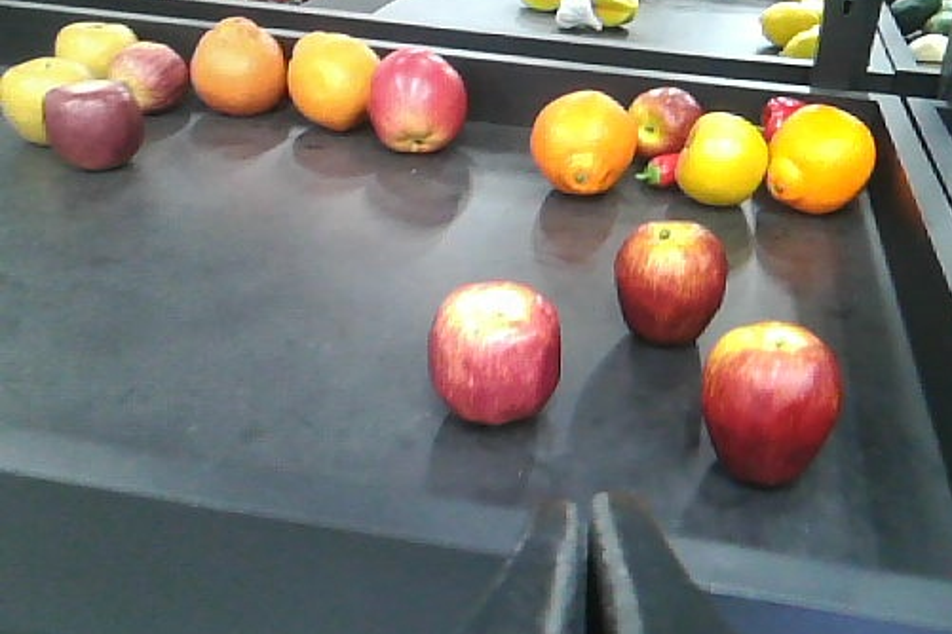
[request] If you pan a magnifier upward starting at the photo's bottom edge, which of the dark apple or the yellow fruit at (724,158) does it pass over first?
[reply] the dark apple
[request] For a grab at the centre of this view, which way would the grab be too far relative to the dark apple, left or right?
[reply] left
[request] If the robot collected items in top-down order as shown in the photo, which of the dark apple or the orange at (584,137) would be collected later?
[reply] the dark apple
